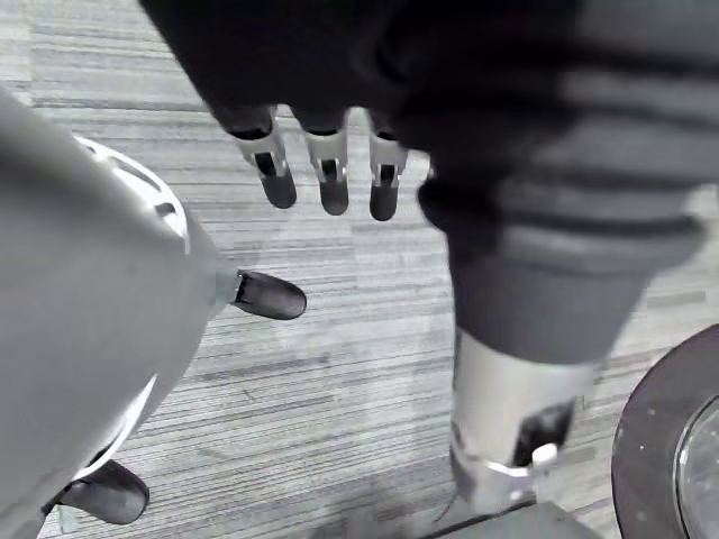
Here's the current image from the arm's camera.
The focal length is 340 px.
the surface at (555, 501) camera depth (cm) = 65.6
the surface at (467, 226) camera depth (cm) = 6.2
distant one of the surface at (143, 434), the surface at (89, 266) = surface at (143, 434)
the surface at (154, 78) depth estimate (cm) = 51.8
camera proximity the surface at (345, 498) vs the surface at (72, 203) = surface at (72, 203)
